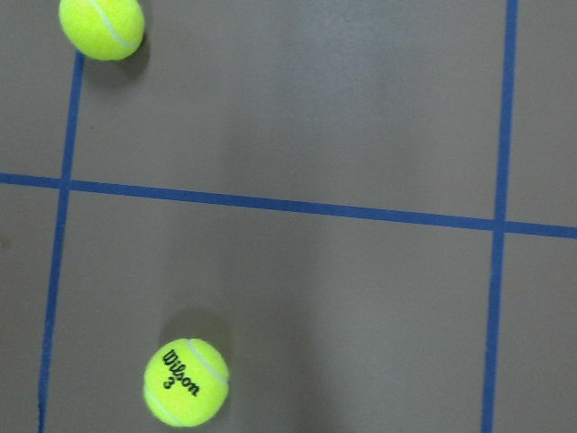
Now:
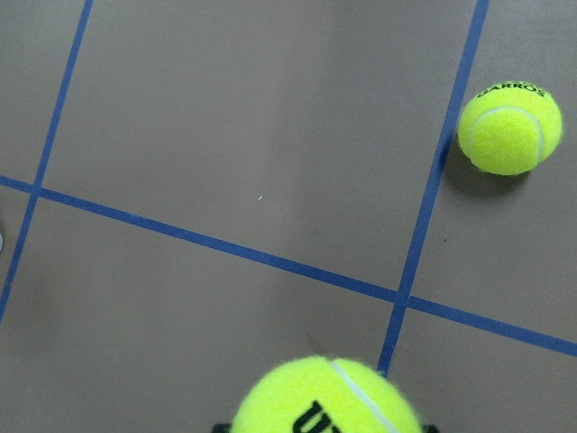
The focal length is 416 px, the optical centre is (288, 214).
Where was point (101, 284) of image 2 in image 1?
out of view
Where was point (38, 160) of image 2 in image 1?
out of view
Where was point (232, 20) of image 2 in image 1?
out of view
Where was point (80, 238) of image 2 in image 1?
out of view
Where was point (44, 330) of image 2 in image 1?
out of view
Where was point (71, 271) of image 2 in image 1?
out of view
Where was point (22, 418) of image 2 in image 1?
out of view
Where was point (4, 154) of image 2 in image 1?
out of view
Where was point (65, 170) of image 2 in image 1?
out of view
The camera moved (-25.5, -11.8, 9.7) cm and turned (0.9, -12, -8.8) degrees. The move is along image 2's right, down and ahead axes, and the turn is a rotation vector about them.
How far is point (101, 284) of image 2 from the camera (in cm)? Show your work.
In image 1: out of view, so can't triangulate
Estimated depth ≈ 42.2 cm
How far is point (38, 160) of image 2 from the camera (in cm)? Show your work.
In image 1: out of view, so can't triangulate
Estimated depth ≈ 45.5 cm
